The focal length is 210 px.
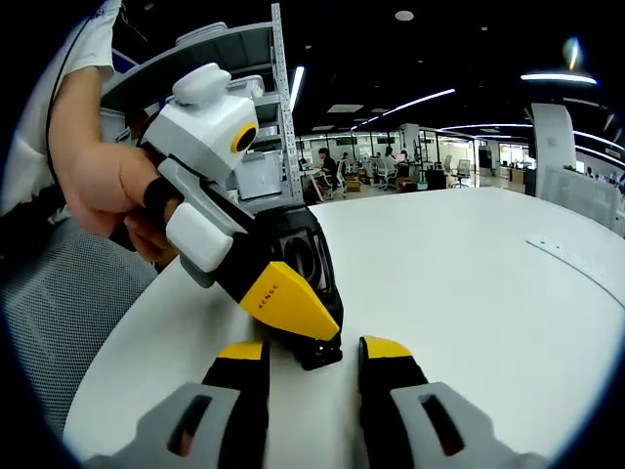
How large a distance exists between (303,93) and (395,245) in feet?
15.38

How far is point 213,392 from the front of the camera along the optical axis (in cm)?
5.2

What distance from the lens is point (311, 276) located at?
11.6cm

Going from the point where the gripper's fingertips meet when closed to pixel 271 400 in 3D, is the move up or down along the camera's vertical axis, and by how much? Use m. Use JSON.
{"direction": "down", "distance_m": 0.028}

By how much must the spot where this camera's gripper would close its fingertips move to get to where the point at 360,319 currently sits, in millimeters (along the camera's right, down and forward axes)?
(30, -3, 20)

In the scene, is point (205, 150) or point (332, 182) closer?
point (205, 150)

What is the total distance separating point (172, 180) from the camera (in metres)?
0.09

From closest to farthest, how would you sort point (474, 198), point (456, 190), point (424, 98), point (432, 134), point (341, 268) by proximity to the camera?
point (341, 268) → point (474, 198) → point (456, 190) → point (424, 98) → point (432, 134)

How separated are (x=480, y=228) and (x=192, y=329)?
0.42 m

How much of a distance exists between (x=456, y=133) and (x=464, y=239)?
6.91 metres

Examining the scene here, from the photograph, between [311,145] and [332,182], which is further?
[311,145]

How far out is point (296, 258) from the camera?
117 mm

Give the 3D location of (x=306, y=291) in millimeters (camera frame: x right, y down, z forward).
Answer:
(-5, 23, 93)

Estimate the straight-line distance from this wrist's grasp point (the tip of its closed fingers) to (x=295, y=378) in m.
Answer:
0.03

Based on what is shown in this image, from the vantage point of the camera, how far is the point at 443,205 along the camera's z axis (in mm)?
420

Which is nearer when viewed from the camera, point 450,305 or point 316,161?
point 450,305

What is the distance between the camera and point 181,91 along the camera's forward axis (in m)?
0.09

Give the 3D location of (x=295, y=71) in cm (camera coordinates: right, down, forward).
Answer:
(-32.6, -264.8, 240.4)

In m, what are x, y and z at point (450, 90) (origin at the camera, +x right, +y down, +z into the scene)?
(2.839, -3.194, 2.759)

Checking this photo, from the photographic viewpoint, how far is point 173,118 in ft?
0.29

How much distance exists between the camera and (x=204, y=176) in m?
0.13

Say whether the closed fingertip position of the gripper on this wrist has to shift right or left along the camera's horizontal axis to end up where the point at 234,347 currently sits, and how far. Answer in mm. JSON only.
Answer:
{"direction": "left", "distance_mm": 45}

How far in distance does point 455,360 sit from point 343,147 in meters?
5.92

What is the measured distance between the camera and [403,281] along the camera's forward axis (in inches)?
7.14

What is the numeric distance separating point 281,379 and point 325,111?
5.96m

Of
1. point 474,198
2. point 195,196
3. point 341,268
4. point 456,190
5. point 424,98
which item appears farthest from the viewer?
point 424,98

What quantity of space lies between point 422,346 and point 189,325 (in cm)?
19.1
